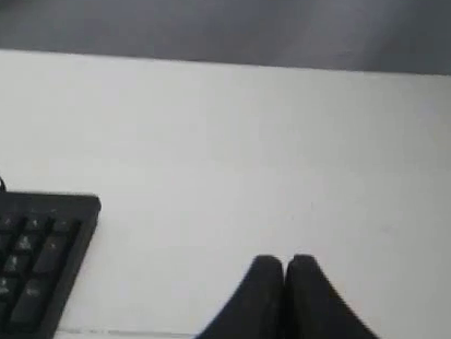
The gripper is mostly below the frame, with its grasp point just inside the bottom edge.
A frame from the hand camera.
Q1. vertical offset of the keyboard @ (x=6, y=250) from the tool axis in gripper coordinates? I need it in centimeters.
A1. 10.8 cm down

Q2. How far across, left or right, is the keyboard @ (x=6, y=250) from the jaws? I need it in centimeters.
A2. 18.4 cm left

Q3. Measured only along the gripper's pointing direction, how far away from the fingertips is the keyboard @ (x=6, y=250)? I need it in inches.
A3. 9.1 in

